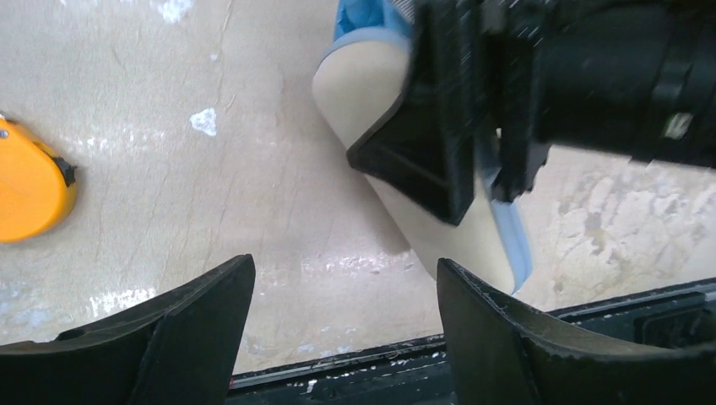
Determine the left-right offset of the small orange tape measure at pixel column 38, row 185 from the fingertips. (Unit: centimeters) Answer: 16.6cm left
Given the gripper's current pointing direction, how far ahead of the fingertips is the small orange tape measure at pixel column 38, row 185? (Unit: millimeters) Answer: 55mm
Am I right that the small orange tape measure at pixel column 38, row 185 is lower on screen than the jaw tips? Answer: no
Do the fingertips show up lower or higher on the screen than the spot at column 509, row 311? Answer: higher
